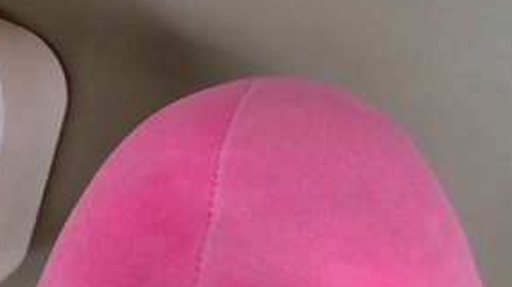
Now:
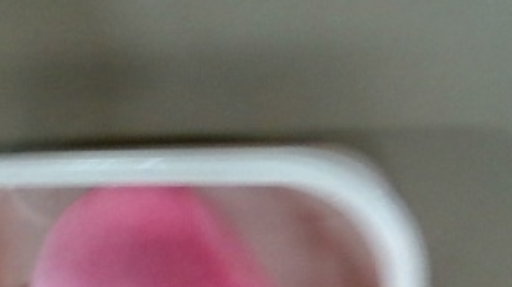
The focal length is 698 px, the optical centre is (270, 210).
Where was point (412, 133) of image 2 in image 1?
[110, 58]
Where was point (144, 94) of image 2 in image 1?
out of view
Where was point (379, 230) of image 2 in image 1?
out of view
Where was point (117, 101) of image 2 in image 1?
out of view
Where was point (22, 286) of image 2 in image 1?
out of view
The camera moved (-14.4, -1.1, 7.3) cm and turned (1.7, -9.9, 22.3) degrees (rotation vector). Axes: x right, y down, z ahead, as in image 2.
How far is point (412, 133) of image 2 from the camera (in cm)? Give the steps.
Same point in image 1: (110, 58)
Lens distortion: small
With the camera's turn undone = (110, 58) rotated by (-1.7, 9.9, -22.3) degrees = (191, 130)
Shift in x = 191 - 412 = -221 px
Pixels from centre = 191 - 270 = -79 px
Depth = (focal length × move right - pixels from centre × move ahead) / shift = (698 × (-14.4) - (-79) × 7.3) / (-221) = (-10051.2 - (-576.7)) / (-221) = -9474.5 / (-221) = 42.9 cm
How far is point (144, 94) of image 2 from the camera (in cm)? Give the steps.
Same point in image 1: out of view, so can't triangulate
Estimated depth ≈ 46.3 cm
